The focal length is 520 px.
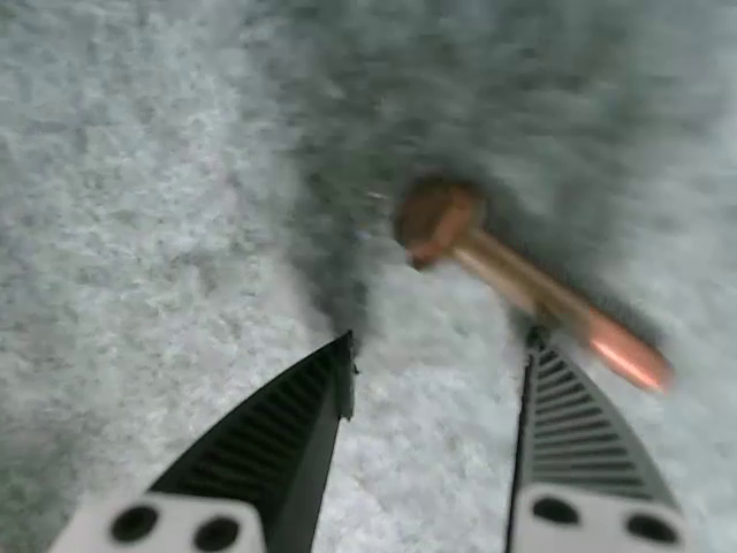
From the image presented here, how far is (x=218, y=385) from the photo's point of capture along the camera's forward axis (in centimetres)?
12.5

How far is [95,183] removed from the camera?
4.20 inches

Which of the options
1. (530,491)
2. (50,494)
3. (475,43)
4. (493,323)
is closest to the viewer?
(530,491)

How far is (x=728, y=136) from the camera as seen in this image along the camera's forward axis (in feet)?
0.34

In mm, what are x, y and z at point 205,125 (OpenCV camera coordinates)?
(-32, -30, 103)

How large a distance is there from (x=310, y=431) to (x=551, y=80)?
82mm

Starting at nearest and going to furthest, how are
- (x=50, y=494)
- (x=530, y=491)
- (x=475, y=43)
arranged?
(x=530, y=491), (x=475, y=43), (x=50, y=494)

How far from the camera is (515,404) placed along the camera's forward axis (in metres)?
0.13

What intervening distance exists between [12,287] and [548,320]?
0.390 ft

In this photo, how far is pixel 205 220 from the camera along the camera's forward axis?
0.360 feet

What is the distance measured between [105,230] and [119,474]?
0.07m

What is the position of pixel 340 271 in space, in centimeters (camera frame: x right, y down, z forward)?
(-0.6, -0.1, 11.4)

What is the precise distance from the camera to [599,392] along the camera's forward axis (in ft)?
0.31

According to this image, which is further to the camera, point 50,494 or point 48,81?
point 50,494

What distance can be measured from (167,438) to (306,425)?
0.05 metres

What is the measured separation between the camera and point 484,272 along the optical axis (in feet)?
0.36

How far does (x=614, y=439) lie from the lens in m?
0.08

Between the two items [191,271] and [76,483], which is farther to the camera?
[76,483]

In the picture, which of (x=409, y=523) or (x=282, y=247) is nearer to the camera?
(x=282, y=247)

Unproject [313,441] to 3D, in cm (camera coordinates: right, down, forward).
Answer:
(-1.1, 3.2, 10.0)

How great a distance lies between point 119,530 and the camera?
0.238 feet

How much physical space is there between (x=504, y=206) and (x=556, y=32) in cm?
3.4

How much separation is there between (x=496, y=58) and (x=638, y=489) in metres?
0.08
